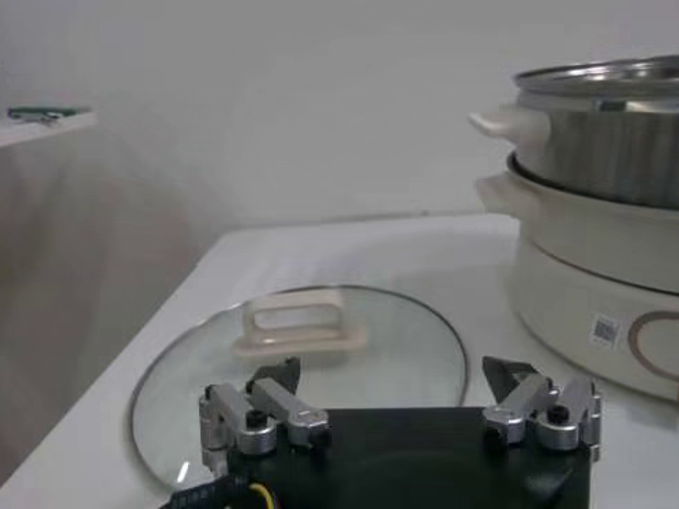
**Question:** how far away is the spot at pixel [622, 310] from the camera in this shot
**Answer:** 11.7 in

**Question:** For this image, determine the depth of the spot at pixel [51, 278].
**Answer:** 33.1 in

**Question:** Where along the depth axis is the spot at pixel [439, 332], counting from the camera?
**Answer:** 16.8 in

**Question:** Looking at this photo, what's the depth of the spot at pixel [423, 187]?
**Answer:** 28.2 in

